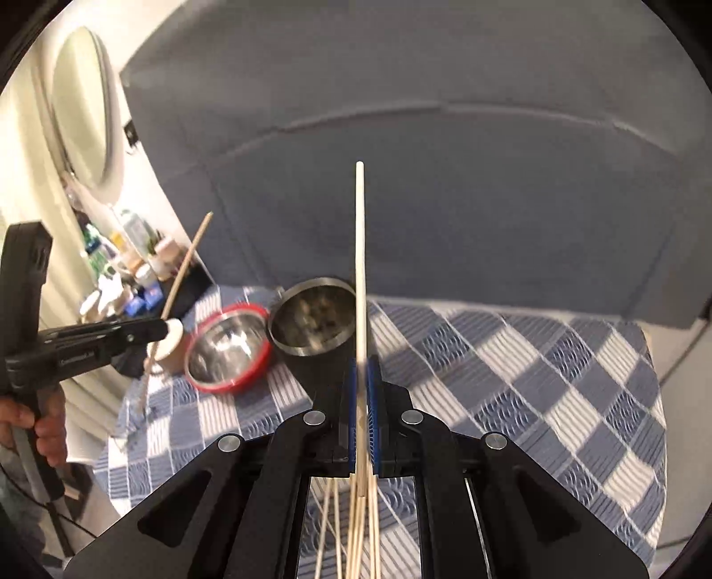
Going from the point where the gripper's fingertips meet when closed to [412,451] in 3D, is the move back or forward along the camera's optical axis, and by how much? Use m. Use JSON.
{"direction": "back", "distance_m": 0.060}

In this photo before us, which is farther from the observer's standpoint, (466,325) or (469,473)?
(466,325)

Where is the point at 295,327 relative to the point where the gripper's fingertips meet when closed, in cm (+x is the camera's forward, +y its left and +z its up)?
(18.2, 7.0, 0.0)

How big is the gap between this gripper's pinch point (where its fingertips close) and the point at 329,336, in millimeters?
186

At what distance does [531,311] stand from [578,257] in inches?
5.13

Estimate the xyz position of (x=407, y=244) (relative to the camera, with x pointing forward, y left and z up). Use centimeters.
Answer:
(38.8, -7.7, 7.6)

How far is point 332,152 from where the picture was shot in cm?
31.7

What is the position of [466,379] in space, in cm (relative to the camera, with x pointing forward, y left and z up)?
(35.0, -15.7, -11.6)

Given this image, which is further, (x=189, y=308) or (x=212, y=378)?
(x=189, y=308)

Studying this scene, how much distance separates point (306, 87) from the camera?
0.844ft

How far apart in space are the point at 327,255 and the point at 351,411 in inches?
15.35

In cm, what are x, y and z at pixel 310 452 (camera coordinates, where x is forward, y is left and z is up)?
(6.9, 1.3, -4.5)

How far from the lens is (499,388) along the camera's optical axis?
1.069 ft

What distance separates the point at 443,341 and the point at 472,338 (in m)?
0.046

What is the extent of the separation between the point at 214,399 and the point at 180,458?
0.129 metres

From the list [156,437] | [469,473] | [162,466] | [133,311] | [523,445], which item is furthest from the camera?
[133,311]

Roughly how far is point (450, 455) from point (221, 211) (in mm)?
531

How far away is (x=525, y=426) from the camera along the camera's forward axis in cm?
27.5

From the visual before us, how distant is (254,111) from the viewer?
29.7 cm

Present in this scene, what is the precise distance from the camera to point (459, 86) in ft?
0.684

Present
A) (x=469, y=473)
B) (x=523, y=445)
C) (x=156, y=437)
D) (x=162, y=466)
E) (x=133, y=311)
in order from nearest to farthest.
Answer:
(x=469, y=473)
(x=523, y=445)
(x=162, y=466)
(x=156, y=437)
(x=133, y=311)

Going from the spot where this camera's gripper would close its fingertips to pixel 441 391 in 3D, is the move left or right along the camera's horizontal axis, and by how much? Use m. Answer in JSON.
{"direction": "right", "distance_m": 0.117}

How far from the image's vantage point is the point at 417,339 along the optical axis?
0.417 meters

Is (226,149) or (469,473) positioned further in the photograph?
(226,149)

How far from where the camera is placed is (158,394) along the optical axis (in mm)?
430

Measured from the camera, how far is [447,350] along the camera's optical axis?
1.277 feet

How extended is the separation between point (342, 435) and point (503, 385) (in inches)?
13.28
